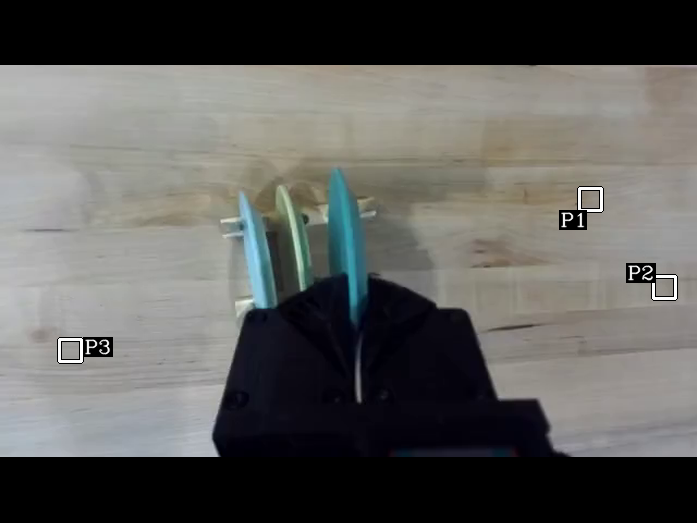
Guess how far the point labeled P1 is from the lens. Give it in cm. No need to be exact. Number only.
37
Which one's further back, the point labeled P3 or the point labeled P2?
point labeled P2
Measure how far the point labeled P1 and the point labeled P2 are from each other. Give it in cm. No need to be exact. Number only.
12
